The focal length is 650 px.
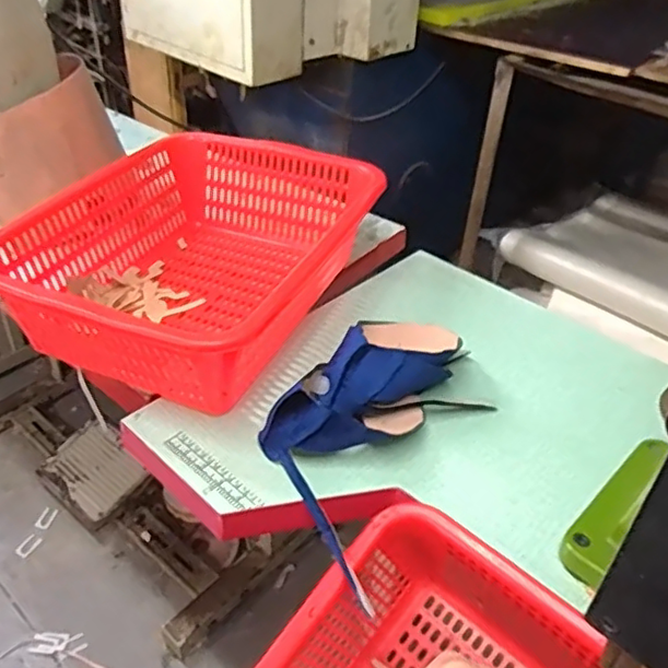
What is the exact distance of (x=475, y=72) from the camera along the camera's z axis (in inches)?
61.82

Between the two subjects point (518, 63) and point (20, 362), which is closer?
point (518, 63)

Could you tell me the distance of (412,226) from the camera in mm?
1806

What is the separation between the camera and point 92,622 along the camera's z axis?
1256 mm

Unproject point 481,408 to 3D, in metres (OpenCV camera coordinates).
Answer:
(0.153, 0.077, 0.687)

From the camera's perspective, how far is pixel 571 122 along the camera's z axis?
2037 millimetres

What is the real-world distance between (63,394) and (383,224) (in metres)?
1.064

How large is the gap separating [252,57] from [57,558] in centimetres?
110.0

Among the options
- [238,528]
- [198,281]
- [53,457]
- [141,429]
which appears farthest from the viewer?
[53,457]

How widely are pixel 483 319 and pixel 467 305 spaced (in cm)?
3.3

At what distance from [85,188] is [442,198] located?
118.8 centimetres

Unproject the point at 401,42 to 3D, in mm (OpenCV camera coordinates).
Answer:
(144, -624, 1388)

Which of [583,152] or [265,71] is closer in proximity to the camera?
[265,71]

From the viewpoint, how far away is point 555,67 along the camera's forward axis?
127.0 centimetres

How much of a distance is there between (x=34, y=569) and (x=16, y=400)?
1.404 feet

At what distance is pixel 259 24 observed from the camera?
1236 mm

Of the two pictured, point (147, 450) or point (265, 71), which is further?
point (265, 71)

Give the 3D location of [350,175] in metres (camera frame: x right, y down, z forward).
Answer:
(0.021, -0.206, 0.843)

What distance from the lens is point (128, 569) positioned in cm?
131.3

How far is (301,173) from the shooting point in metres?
0.880

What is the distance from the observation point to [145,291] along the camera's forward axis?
0.812 metres

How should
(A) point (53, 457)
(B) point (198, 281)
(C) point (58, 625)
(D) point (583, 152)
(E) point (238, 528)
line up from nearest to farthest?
(E) point (238, 528) < (B) point (198, 281) < (C) point (58, 625) < (A) point (53, 457) < (D) point (583, 152)

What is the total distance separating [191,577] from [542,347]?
82.8 cm
